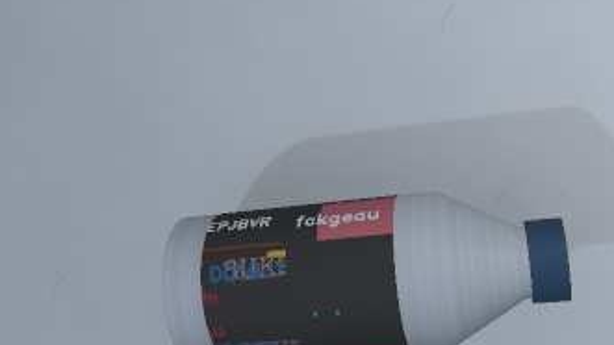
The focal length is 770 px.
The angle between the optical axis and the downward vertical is 14 degrees.
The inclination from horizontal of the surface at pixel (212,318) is 16 degrees.
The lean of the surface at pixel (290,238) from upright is 52 degrees.
